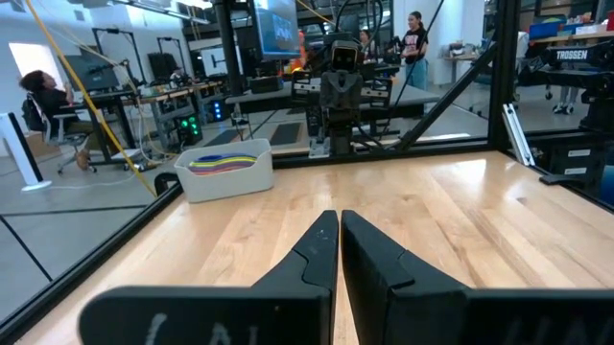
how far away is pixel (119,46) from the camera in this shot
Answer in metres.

4.687 metres

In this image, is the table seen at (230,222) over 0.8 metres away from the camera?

no

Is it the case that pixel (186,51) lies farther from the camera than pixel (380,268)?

yes

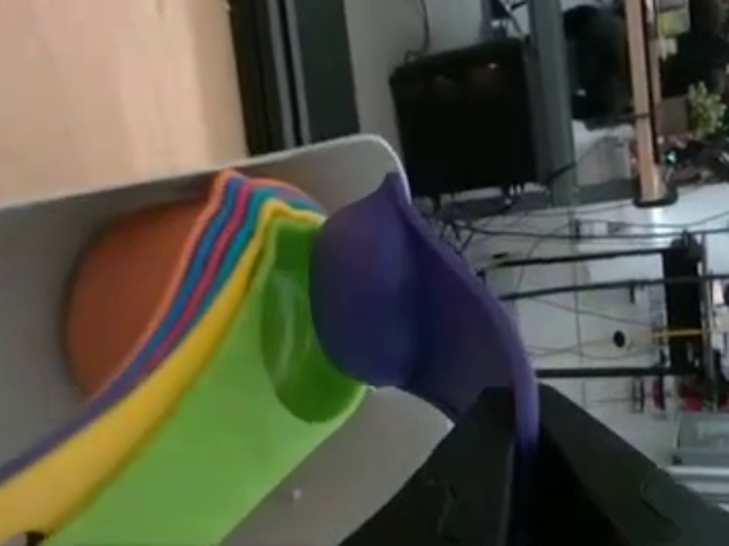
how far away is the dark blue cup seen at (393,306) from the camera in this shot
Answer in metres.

0.146 metres

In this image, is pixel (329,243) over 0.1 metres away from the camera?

yes

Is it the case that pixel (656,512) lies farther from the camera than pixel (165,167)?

no

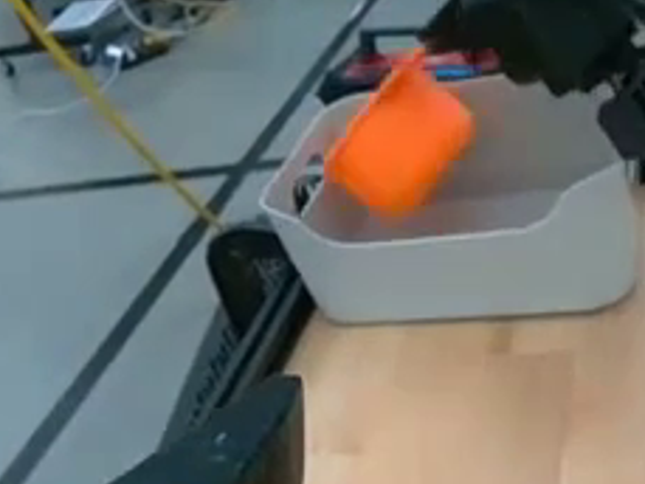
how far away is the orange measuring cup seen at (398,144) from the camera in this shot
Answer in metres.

0.495 metres

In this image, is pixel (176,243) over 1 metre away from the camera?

yes

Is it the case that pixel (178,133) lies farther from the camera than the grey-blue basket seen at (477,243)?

yes

